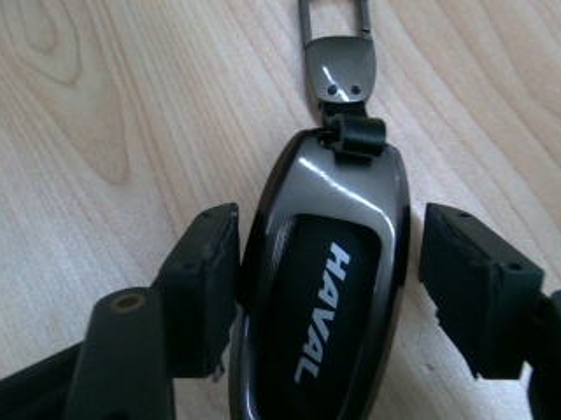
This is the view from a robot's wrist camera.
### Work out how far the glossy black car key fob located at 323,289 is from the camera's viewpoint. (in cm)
8

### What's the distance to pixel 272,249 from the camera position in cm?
8

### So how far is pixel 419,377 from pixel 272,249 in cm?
6

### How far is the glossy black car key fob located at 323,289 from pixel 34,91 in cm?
11

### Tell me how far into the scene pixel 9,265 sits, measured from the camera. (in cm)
12

